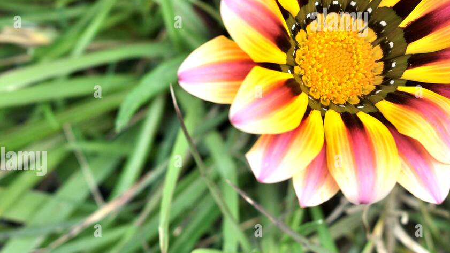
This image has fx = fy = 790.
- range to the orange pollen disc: 0.19 m
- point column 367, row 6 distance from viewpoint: 0.19 m
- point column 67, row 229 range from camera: 0.23 m
